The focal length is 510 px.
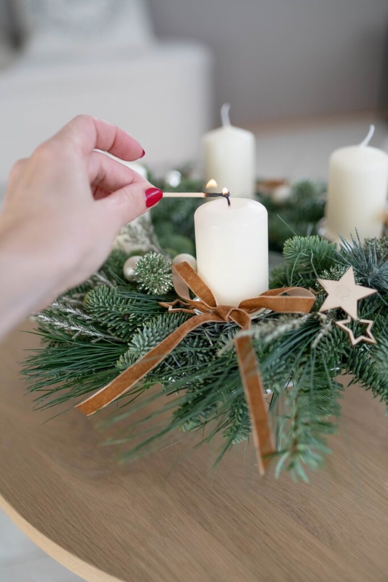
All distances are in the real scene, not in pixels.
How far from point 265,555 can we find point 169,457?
0.51ft

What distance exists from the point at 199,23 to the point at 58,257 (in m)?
2.87

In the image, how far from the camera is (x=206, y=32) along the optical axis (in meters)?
2.88

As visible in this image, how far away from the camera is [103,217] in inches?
17.8

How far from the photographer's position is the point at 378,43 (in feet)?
9.96

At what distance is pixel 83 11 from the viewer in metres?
2.38

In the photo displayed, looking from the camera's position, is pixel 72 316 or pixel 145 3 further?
pixel 145 3

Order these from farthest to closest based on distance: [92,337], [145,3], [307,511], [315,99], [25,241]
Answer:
1. [315,99]
2. [145,3]
3. [92,337]
4. [307,511]
5. [25,241]

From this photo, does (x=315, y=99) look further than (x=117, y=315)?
Yes

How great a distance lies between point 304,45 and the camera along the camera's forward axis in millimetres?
2969

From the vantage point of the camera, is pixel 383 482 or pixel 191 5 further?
pixel 191 5

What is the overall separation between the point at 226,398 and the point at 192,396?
0.03 m

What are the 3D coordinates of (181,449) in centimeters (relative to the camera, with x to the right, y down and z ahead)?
(-1, 18, 58)

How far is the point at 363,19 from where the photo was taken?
2.94m

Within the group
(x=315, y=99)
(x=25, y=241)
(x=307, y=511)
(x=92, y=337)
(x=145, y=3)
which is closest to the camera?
(x=25, y=241)

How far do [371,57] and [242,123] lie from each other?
2.82ft

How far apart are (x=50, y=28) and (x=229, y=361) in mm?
2405

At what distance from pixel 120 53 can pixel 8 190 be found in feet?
7.39

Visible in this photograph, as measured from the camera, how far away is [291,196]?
102 cm

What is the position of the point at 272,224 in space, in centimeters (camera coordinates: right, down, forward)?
(14, -12, 92)

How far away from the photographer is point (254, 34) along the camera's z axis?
2.91m

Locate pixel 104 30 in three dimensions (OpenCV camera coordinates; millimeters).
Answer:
(-433, -1257, 2441)

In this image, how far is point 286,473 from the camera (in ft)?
1.79
